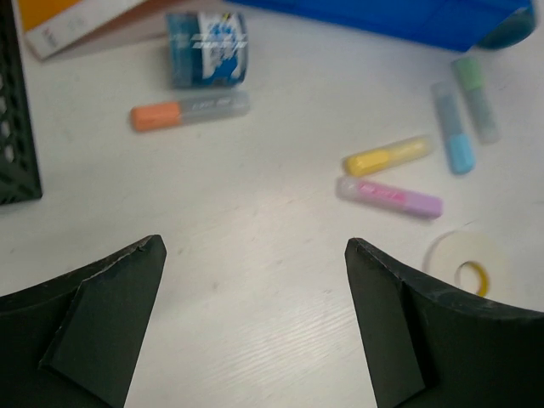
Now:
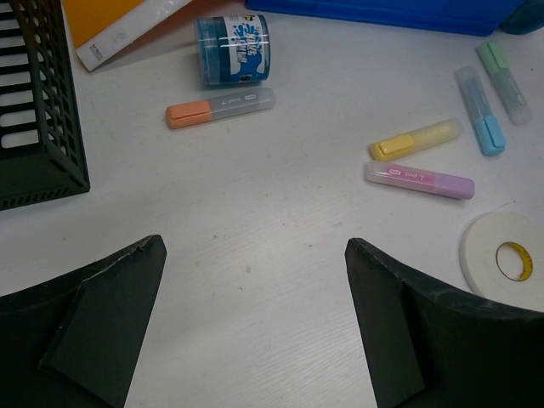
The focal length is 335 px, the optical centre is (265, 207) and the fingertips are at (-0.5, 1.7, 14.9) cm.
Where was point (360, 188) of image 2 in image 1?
[332, 203]
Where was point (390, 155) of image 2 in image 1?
[364, 170]
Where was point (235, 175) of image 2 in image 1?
[205, 185]
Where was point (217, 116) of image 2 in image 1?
[187, 119]
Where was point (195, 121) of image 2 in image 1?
[164, 124]
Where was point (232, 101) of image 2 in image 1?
[204, 105]
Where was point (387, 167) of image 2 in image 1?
[360, 183]
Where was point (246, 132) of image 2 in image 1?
[218, 138]
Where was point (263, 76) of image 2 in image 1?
[239, 80]
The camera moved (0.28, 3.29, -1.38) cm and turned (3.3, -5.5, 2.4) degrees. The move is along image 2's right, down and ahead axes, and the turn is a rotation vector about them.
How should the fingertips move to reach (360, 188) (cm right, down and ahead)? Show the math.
Same point in image 1: (332, 203)
Lens distortion: small
Without the rotation = (332, 203) rotated by (-3.3, 5.5, -2.4) degrees = (366, 219)
Parallax in y = 219 - 188 = 31 px
Pixels from centre = 219 - 207 = 12 px
Depth = (focal length × move down - pixels from centre × move ahead) / parallax = (335 × 3.29 - 12 × (-1.38)) / 31 = (1102.15 - (-16.56)) / 31 = 1118.71 / 31 = 36.1 cm
Right of the camera = (x - centre x) × depth / focal length = (360 - 265) × 36.1 / 335 = 10.2 cm
Down from the camera = (y - centre y) × depth / focal length = (188 - 207) × 36.1 / 335 = -2.0 cm
From the fingertips = (right, down, depth) - fingertips = (10.2, -2.0, 36.1) - (-0.5, 1.7, 14.9) = (10.7, -3.7, 21.2) cm
Would the fingertips close on that exact spot? no
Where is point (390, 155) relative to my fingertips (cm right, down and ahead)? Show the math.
Same point in image 1: (364, 170)
Lens distortion: small
Without the rotation = (364, 170) rotated by (-3.3, 5.5, -2.4) degrees = (398, 184)
Parallax in y = 184 - 155 = 29 px
Pixels from centre = 184 - 207 = -23 px
Depth = (focal length × move down - pixels from centre × move ahead) / parallax = (335 × 3.29 - (-23) × (-1.38)) / 29 = (1102.15 - 31.74) / 29 = 1070.41 / 29 = 36.9 cm
Right of the camera = (x - centre x) × depth / focal length = (390 - 265) × 36.9 / 335 = 13.8 cm
Down from the camera = (y - centre y) × depth / focal length = (155 - 207) × 36.9 / 335 = -5.7 cm
From the fingertips = (right, down, depth) - fingertips = (13.8, -5.7, 36.9) - (-0.5, 1.7, 14.9) = (14.3, -7.4, 22.0) cm
Would the fingertips close on that exact spot? no
